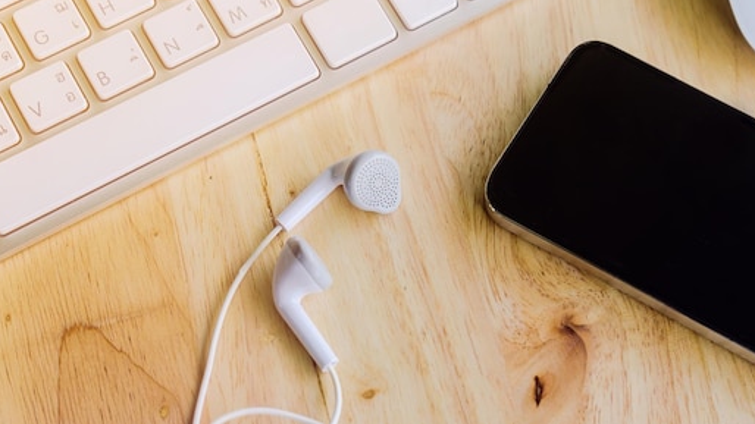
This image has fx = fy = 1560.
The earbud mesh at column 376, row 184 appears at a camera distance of 39.3 cm.
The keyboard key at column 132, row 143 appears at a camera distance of 39.6 cm.
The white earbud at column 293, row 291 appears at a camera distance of 38.5 cm.
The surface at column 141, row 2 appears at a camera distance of 40.6 cm.
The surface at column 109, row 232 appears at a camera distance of 39.8 cm.
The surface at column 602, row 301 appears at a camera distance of 39.2 cm.
